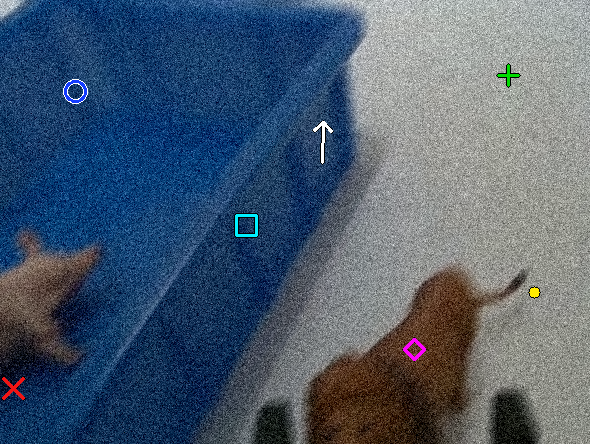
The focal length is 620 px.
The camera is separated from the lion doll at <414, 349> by seventeen centimetres.
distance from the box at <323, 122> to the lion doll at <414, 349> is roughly thirteen centimetres
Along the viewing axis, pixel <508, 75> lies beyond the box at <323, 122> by seven centimetres.
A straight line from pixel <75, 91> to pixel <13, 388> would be seventeen centimetres long.
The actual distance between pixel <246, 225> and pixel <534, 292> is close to twelve centimetres.
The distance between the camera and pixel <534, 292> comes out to twenty-four centimetres.
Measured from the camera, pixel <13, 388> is twenty-five centimetres away.
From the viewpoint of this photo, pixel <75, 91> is thirty-six centimetres away.
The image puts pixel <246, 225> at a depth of twenty-two centimetres.
